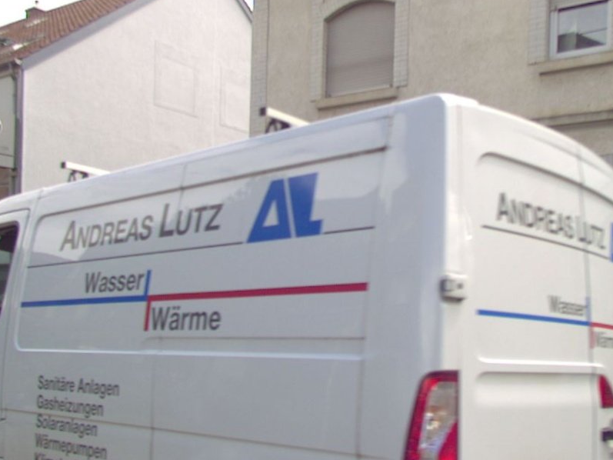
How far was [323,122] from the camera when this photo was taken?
2839 mm

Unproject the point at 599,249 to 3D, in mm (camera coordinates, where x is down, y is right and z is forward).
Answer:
(51, 777, 2009)

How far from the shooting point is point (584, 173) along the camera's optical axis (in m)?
2.05

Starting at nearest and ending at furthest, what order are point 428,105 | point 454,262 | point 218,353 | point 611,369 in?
point 611,369 → point 454,262 → point 428,105 → point 218,353

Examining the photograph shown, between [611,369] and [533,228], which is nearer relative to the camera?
[611,369]

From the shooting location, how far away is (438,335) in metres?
2.24

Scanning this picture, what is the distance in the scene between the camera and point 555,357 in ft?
6.49

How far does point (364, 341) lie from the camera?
241 centimetres

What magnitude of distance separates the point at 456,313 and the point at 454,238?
0.23 metres

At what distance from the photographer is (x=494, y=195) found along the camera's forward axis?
2241 millimetres

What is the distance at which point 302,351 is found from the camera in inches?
99.2

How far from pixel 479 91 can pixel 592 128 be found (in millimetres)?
411

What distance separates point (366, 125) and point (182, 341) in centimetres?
112

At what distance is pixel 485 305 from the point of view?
2.18 m

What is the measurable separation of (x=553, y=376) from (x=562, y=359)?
50 millimetres

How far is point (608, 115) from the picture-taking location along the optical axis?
6.63 feet

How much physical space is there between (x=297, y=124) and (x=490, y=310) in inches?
44.5

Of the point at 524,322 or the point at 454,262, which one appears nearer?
the point at 524,322

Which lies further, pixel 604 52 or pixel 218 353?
pixel 218 353

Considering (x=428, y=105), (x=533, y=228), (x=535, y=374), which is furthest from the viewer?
(x=428, y=105)

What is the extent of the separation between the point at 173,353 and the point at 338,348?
34.0 inches

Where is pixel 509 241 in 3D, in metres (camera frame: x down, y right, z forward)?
(0.03, 0.58, 2.17)

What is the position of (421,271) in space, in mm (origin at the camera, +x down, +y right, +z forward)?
(125, 355, 2341)
